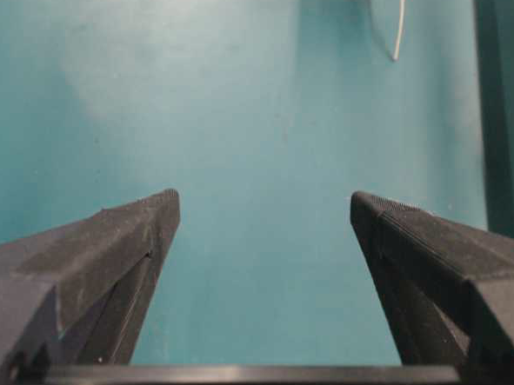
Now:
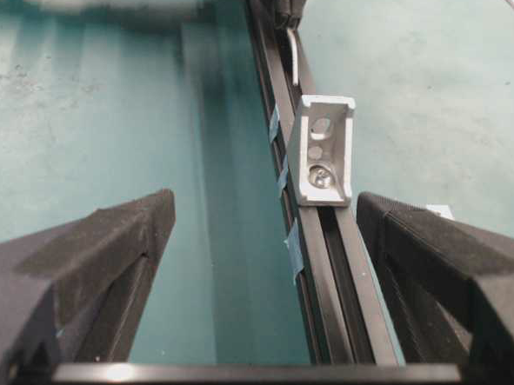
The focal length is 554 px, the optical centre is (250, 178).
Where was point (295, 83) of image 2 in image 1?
out of view
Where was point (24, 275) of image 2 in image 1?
on the gripper
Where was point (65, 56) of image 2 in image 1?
out of view
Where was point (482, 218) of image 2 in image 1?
out of view
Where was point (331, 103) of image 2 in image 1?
out of view
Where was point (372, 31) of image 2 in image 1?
out of view
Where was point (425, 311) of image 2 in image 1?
on the gripper
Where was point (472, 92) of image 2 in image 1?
out of view
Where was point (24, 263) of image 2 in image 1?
on the gripper
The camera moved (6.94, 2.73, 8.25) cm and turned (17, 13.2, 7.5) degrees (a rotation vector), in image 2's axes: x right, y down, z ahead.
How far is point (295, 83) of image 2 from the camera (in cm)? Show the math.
Match in image 1: out of view, so can't triangulate
Depth ~ 24.4 cm
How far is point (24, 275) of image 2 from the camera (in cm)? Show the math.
Match in image 1: it moves with the camera, so can't triangulate
Depth ~ 9.1 cm
